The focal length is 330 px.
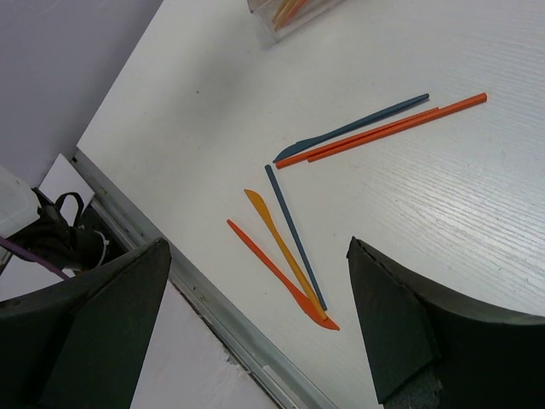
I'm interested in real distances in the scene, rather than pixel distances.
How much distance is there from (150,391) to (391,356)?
1.353 ft

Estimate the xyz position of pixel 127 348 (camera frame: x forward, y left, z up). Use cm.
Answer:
(10.6, 4.7, -4.5)

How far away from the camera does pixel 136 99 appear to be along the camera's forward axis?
2.031 feet

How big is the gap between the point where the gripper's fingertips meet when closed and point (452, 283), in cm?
22.1

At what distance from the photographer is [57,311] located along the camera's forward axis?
2.85 inches

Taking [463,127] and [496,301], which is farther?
[463,127]

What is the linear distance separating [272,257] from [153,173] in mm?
269

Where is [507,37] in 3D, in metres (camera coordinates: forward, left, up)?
(0.323, -0.229, 0.168)

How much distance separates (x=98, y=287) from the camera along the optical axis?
90 millimetres

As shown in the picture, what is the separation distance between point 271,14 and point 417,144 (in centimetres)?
28.1

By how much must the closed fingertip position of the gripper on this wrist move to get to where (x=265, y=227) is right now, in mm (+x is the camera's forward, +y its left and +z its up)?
(252, 3, -4)

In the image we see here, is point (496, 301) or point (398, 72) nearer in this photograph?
point (496, 301)

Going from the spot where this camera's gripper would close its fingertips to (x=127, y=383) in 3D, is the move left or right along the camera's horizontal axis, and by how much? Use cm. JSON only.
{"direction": "left", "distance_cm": 4.1}

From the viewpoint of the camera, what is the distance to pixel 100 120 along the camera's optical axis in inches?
26.19

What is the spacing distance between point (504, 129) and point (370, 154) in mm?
123

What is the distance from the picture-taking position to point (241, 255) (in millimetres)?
408

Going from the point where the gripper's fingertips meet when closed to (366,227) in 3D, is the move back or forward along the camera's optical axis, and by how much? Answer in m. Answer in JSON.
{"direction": "forward", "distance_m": 0.191}

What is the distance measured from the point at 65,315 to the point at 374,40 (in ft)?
1.407

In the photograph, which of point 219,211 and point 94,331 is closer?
point 94,331

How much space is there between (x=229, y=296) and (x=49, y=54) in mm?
571

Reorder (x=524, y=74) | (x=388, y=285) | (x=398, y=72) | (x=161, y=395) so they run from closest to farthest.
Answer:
(x=388, y=285), (x=524, y=74), (x=398, y=72), (x=161, y=395)

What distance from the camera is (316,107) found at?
0.411 meters

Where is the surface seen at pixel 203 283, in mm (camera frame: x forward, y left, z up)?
(425, 88, -94)

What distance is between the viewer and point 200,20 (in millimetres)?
585

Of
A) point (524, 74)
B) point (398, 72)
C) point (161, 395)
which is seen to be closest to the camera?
point (524, 74)

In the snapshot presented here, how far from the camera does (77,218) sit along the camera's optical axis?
0.574 metres

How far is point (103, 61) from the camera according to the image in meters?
0.675
